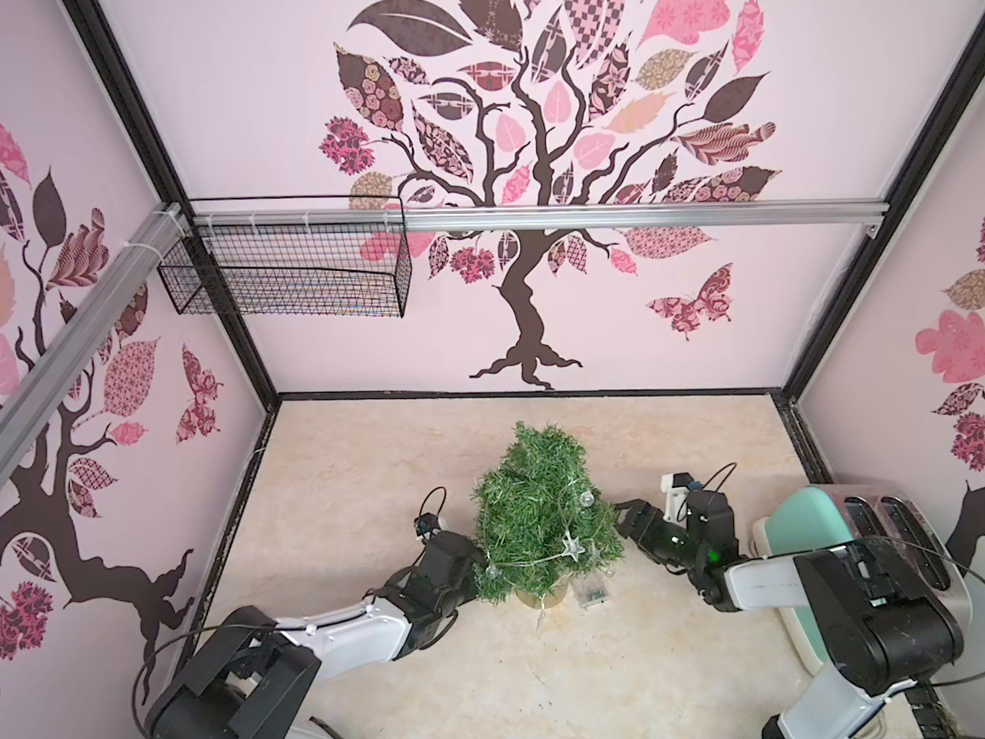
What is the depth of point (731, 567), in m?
0.71
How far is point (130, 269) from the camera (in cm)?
77.5
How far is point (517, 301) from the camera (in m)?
1.12
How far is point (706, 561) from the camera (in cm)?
76.9
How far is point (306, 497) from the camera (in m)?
1.06
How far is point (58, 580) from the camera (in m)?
0.69
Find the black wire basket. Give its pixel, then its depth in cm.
(363, 271), 81.7 cm
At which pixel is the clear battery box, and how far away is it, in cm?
(593, 592), 93.0 cm
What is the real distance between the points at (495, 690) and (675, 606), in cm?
32.9
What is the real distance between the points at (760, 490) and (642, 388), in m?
0.35
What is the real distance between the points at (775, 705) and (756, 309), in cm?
76.4
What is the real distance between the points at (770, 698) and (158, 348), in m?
1.10
